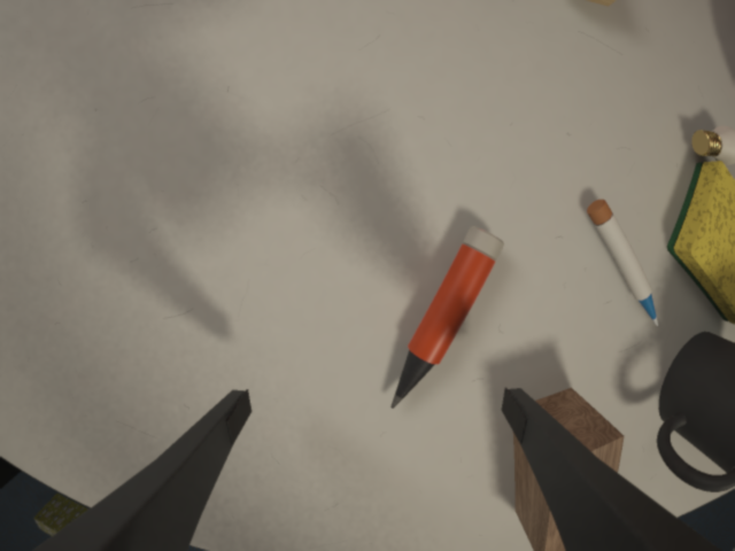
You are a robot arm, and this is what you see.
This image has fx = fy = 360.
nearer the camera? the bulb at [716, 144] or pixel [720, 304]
The bulb at [716, 144] is closer to the camera.

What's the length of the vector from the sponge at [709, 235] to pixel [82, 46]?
I'd say 406 mm.

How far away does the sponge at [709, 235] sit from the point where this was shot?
I'd say 141 mm.

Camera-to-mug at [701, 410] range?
Depth: 141 mm.

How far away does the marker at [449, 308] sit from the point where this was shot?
That's 154 mm.

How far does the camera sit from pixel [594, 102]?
Roughly 153 mm.

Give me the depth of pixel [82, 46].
142 mm from the camera.

